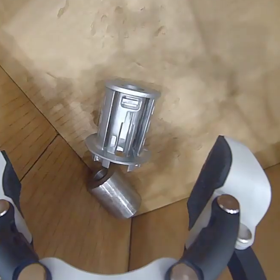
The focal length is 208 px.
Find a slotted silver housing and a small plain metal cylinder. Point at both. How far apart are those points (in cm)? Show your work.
Slotted silver housing: at (124, 122), depth ≈ 15.9 cm
Small plain metal cylinder: at (113, 197), depth ≈ 20.0 cm
Gap in the image plane ≈ 7.0 cm
Depth gap = 20.0 - 15.9 = 4.1 cm
Distance = √(gap in the image plane² + depth gap²) = √(7.0² + 4.1²) = 8.1 cm
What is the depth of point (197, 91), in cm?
17.9
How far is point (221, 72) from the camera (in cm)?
16.9
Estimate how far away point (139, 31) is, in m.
0.163
